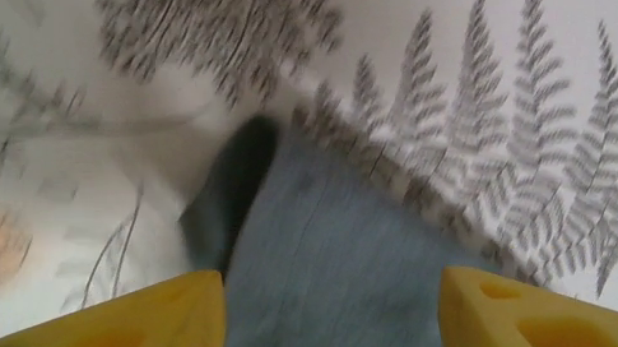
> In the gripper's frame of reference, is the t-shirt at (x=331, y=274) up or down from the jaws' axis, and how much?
down: 0.022 m
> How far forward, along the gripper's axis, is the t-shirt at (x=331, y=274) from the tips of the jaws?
0.026 m
